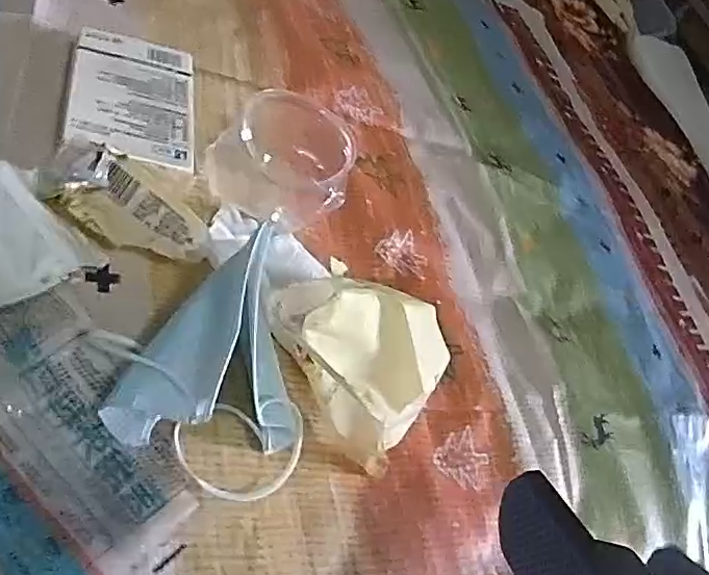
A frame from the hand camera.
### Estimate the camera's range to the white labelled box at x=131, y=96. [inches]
12.5 inches

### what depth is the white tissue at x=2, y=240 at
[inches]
9.4 inches

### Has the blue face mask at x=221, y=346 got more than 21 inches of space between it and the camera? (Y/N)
N

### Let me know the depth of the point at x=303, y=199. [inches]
15.0 inches

